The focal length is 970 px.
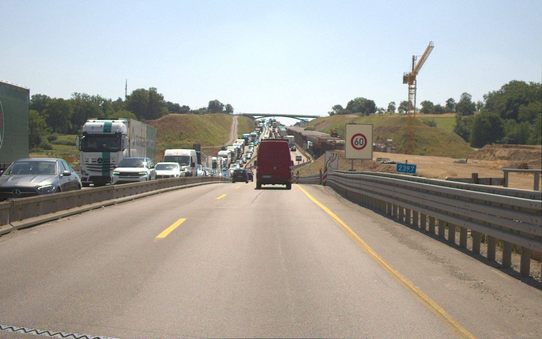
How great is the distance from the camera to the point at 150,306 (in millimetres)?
9956

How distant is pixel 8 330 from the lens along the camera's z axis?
854 centimetres

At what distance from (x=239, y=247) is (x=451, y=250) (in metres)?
3.61

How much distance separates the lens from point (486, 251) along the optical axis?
16116 millimetres

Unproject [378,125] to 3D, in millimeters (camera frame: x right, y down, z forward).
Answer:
(4847, -1806, 42991)

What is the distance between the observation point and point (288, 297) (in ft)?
35.1

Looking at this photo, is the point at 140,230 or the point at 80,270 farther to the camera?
the point at 140,230

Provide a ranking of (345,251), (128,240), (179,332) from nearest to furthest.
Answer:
(179,332) → (345,251) → (128,240)

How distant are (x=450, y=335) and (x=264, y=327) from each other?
1.65 m

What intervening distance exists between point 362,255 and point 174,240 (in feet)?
12.1

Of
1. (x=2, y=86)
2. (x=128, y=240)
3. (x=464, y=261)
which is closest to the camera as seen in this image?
(x=464, y=261)

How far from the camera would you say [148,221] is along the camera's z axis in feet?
71.8

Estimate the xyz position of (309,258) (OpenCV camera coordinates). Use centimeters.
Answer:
(63, 143, 1511)

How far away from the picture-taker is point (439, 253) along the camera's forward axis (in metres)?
15.9

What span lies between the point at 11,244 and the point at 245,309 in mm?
7519

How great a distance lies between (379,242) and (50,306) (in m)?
8.99

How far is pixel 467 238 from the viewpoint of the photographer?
1937cm

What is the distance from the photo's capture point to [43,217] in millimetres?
20417

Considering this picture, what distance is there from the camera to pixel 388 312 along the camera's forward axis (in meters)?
9.71

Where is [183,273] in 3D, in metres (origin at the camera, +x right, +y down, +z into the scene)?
(-1.12, 1.39, 12.60)

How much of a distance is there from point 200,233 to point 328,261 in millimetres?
4951

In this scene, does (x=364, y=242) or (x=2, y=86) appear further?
(x=2, y=86)

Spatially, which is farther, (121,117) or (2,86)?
(121,117)
